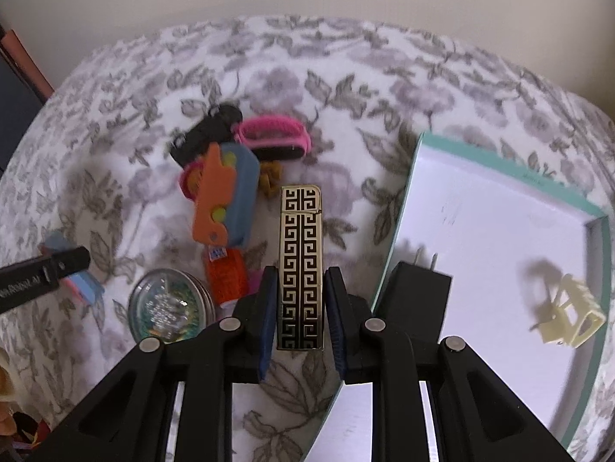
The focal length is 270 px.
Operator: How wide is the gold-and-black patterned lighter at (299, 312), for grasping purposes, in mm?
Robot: 18
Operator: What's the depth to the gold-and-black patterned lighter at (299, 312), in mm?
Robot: 102
